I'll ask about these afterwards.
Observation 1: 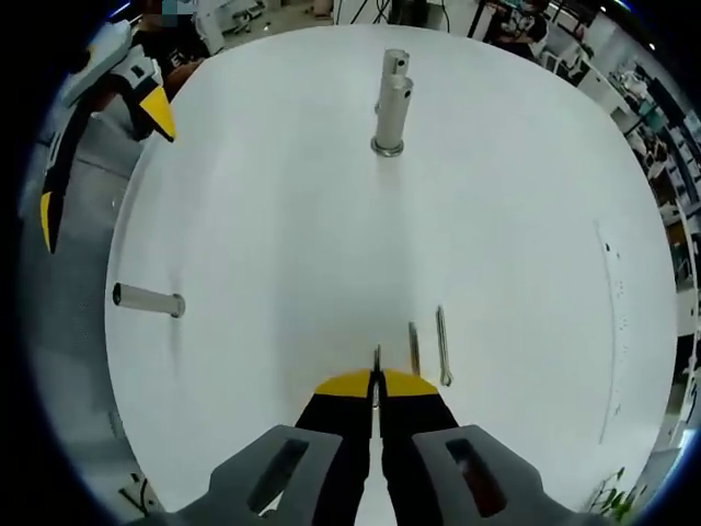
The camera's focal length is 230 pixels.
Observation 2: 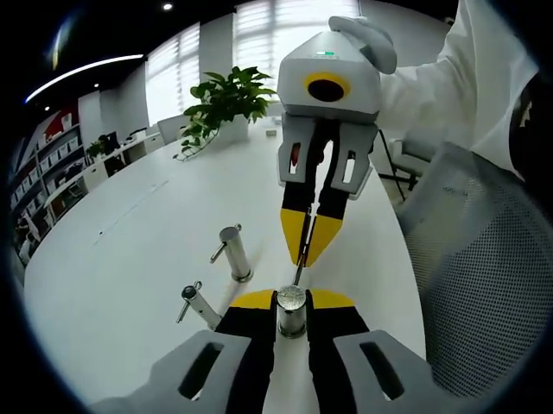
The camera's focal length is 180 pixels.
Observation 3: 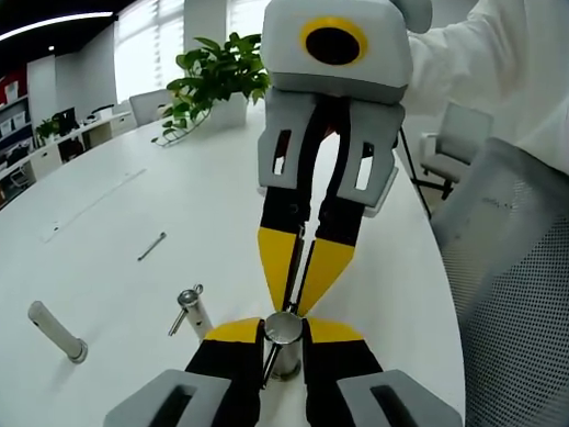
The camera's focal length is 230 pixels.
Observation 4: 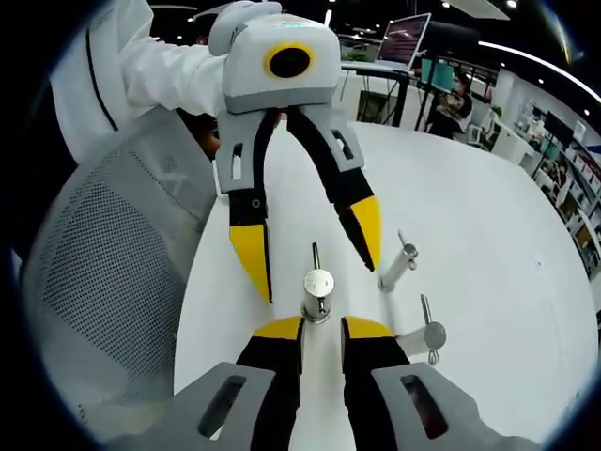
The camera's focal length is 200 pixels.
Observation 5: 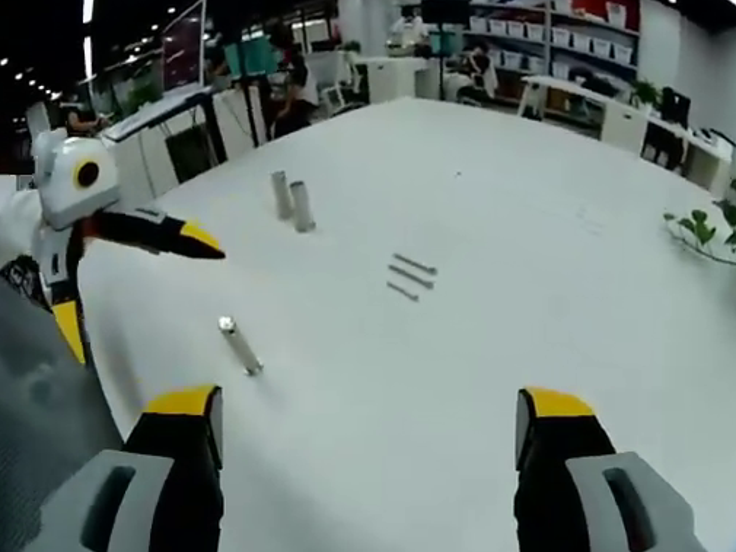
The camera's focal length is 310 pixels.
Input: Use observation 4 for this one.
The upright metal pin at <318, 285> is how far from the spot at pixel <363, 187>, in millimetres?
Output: 69
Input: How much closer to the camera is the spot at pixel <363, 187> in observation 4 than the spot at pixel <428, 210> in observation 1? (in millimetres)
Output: 32
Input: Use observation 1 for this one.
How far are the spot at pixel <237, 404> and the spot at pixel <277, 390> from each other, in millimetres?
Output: 35
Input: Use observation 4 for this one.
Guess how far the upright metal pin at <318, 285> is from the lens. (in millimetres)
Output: 120
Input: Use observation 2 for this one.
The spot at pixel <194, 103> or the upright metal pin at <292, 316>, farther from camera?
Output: spot at pixel <194, 103>
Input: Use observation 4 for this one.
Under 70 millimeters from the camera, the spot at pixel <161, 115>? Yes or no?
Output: No
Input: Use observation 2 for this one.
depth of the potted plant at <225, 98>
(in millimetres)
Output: 607
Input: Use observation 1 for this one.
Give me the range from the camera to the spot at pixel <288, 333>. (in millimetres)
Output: 135
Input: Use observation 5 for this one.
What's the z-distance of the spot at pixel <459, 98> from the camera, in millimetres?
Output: 3564
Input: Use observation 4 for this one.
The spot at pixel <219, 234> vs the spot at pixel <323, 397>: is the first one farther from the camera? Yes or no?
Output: Yes
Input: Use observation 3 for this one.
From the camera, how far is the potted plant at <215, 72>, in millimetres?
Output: 634
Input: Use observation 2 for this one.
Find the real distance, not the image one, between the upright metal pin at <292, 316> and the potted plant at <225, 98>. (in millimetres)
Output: 765
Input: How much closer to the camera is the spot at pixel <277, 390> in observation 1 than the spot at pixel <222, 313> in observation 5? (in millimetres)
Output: 167
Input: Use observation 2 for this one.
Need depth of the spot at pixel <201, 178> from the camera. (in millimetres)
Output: 434
